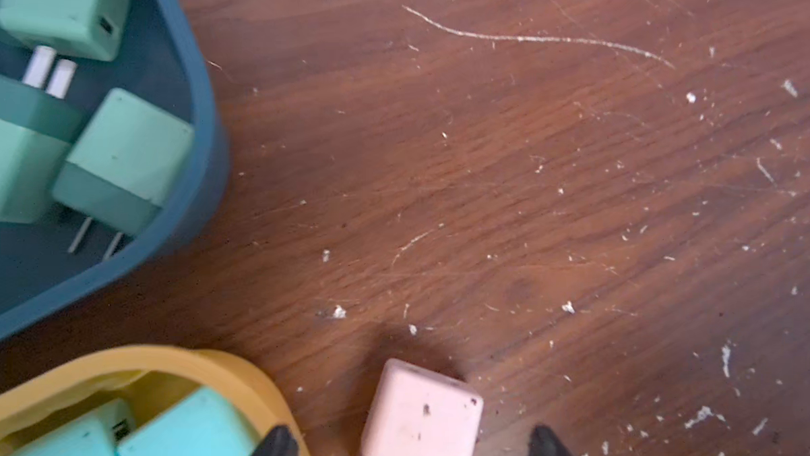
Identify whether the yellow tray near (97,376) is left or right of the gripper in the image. left
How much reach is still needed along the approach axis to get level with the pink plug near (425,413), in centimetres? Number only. 5.3
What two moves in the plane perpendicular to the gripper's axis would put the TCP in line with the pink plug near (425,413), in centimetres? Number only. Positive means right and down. 0.7, 6.3
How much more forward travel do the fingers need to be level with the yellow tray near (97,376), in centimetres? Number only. 2.7
